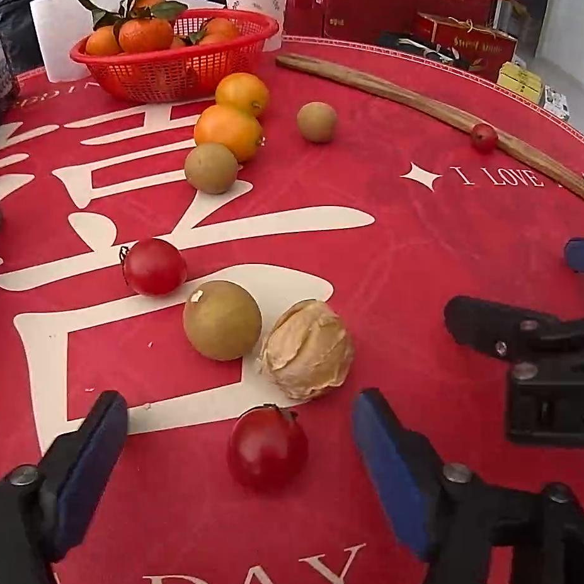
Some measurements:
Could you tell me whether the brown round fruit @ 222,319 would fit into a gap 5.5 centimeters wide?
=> yes
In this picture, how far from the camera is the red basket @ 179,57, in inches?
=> 8.2
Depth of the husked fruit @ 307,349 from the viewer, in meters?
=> 0.109
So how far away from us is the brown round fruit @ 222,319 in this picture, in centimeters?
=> 11.8
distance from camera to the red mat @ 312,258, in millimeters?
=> 161
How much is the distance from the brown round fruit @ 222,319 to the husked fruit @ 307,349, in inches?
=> 1.1
